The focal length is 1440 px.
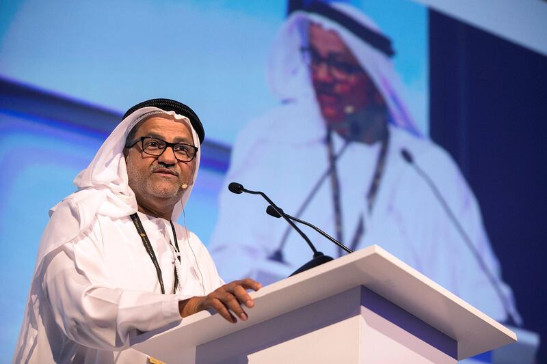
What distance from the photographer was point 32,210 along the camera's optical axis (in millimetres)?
7012

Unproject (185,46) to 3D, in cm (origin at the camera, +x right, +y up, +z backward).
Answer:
(-51, 79, -833)

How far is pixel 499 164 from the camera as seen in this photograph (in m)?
10.6

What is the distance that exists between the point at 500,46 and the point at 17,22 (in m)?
4.87

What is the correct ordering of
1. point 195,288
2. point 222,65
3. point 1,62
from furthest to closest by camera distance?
1. point 222,65
2. point 1,62
3. point 195,288

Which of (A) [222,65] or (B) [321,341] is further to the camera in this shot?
(A) [222,65]

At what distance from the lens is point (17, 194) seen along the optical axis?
6.98 metres

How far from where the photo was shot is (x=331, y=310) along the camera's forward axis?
11.8 ft

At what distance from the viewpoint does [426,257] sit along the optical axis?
9305mm

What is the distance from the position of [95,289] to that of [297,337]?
85 cm

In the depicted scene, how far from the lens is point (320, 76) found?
9.34 metres

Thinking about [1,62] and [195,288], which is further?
[1,62]

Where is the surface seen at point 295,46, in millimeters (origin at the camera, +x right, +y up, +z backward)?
(141, 865, -9164)

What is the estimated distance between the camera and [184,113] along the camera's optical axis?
634 centimetres

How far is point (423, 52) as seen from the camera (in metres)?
10.3

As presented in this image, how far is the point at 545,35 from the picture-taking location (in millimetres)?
11836

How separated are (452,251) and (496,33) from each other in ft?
7.80

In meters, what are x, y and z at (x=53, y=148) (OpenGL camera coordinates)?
(-1.11, 0.17, -7.26)

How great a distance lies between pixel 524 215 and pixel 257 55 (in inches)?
110

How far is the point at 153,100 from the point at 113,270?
1319 millimetres

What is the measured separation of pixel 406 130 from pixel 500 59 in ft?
5.55

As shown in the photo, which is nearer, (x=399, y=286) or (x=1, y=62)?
(x=399, y=286)

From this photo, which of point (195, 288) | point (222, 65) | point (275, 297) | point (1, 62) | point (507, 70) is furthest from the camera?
point (507, 70)
